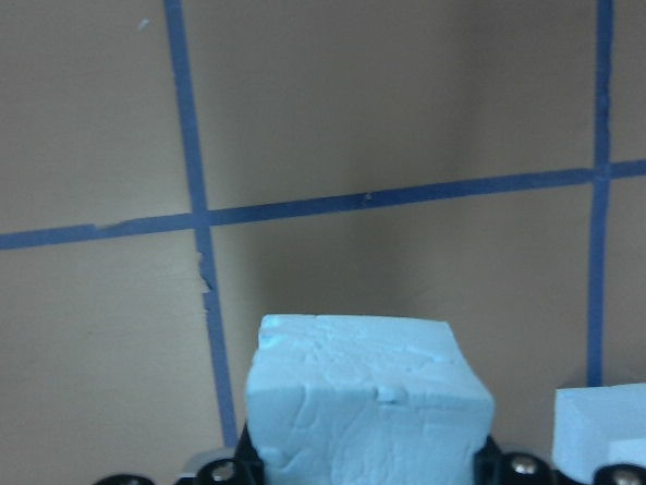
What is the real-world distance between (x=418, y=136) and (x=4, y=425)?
325 mm

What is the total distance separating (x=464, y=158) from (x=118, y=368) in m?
0.254

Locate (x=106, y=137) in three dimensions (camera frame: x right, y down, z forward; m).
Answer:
(-0.127, -0.061, 0.294)

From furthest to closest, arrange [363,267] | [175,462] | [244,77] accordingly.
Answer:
[175,462]
[363,267]
[244,77]

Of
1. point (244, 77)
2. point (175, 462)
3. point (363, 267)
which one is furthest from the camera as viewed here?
point (175, 462)

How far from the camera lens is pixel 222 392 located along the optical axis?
0.329m

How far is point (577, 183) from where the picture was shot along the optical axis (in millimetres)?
306

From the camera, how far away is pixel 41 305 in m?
0.314

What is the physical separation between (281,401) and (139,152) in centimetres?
21.9

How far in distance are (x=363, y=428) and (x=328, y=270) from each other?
7.57 inches

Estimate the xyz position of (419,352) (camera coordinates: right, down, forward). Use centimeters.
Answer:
(2.7, 3.0, 14.1)

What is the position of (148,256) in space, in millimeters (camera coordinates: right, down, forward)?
(-107, 9, 309)

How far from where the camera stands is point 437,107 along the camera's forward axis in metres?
0.295

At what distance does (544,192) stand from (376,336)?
20.6 cm

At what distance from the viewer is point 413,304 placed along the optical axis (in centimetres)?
31.9

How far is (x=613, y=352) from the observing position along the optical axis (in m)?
0.330

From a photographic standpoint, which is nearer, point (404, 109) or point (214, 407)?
point (404, 109)

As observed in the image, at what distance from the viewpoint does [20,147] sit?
0.964 ft

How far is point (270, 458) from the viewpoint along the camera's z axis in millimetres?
122

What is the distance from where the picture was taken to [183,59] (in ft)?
0.938

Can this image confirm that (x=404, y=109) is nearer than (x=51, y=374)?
Yes

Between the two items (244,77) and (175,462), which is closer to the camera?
(244,77)

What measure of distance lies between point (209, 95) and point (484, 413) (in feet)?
0.770
